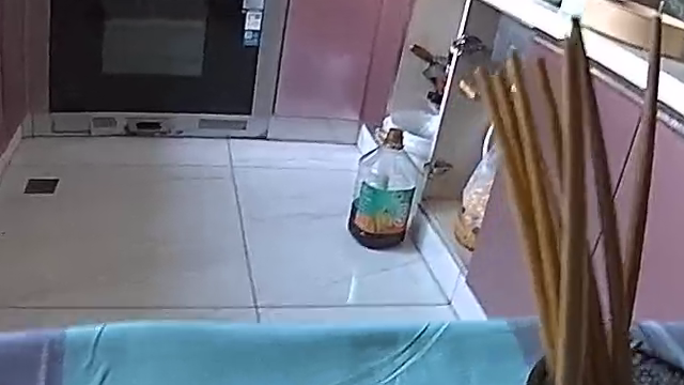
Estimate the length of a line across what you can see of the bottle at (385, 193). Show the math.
True size: about 34.7 cm
Opposite edges: (375, 249), (397, 129)
Size in the image = sqrt((397 - 375)^2 + (249 - 129)^2) = 122 px
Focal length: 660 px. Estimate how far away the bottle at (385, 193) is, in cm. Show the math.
Depth = focal length * true size / size in the image = 660 * 34.7 / 122 = 187.7 cm
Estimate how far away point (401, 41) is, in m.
2.093
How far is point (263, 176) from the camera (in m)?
2.180
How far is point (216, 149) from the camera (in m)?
2.309
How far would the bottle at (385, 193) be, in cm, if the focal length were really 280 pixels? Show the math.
Depth = focal length * true size / size in the image = 280 * 34.7 / 122 = 79.6 cm
